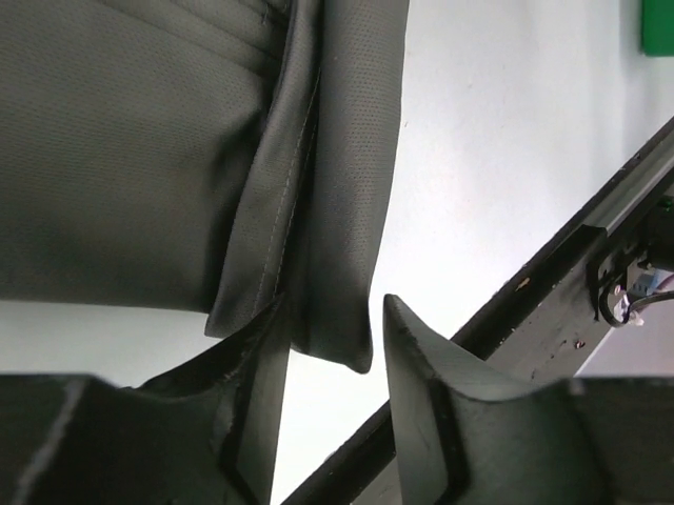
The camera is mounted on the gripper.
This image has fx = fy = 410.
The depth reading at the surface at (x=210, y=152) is fourteen centimetres.
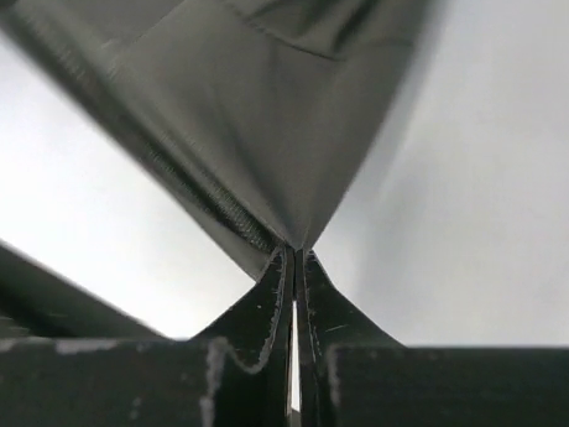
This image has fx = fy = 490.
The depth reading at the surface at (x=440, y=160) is twenty-one centimetres.
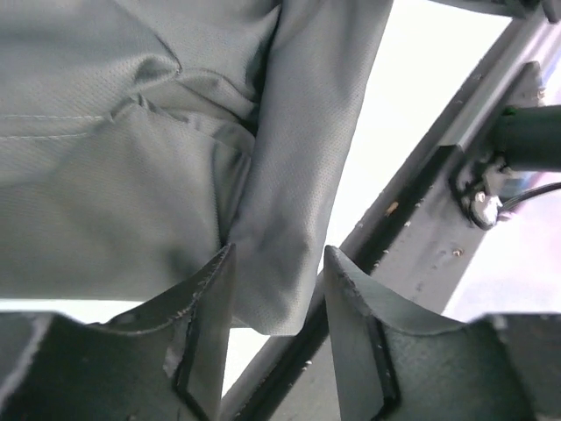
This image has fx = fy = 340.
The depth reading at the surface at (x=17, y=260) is thirteen centimetres.
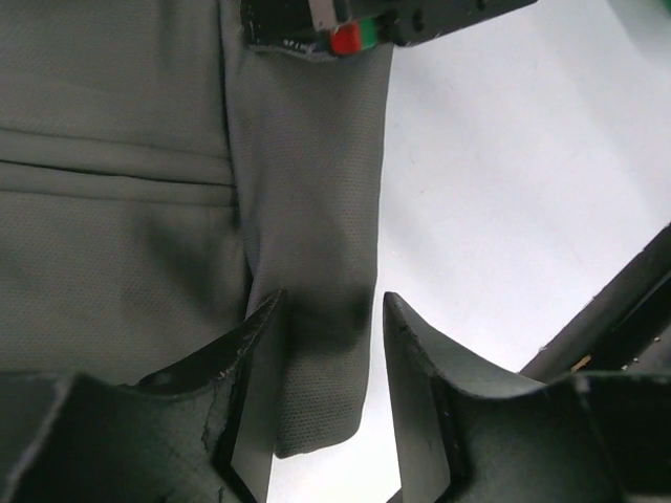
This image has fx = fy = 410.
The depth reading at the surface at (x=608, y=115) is twenty centimetres.
